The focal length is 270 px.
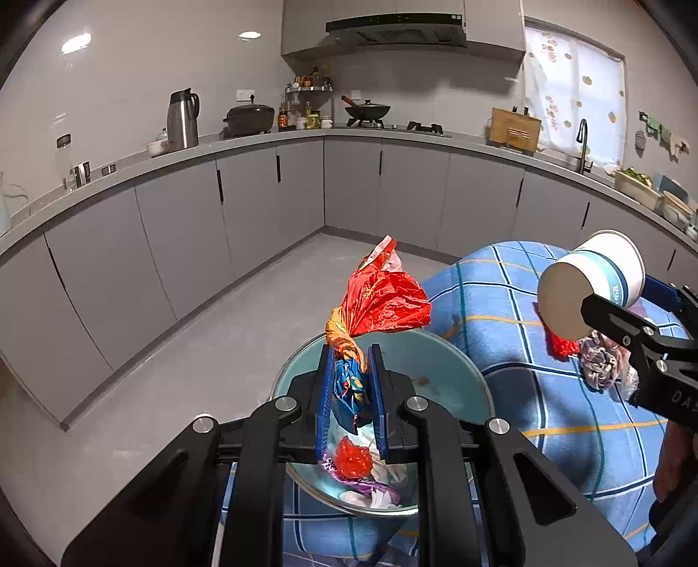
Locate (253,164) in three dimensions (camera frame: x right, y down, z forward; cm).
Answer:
(-47.0, -59.7, 116.3)

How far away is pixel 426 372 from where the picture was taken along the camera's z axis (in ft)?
1.059

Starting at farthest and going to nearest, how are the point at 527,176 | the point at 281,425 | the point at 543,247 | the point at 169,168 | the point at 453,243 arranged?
the point at 453,243 → the point at 527,176 → the point at 169,168 → the point at 543,247 → the point at 281,425

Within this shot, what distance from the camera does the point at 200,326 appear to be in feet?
3.708

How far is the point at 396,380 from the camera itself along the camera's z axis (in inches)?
3.60

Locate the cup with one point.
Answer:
(589, 284)

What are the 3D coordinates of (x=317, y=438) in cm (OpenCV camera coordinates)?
(-0.9, 4.2, 6.5)

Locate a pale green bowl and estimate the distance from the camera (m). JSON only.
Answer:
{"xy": [463, 375], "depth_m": 0.268}

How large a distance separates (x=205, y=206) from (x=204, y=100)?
90.8cm

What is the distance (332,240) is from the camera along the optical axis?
1.904 metres

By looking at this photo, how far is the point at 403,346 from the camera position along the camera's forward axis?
12.84 inches

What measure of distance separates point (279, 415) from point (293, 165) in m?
1.577

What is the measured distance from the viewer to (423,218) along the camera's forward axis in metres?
1.556

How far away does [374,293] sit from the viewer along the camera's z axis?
19.3 centimetres

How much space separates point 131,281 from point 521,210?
187.2 cm

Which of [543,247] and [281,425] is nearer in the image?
[281,425]

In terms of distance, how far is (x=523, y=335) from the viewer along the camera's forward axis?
274mm

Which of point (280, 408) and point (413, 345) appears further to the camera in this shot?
point (413, 345)

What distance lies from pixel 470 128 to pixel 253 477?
211.7cm
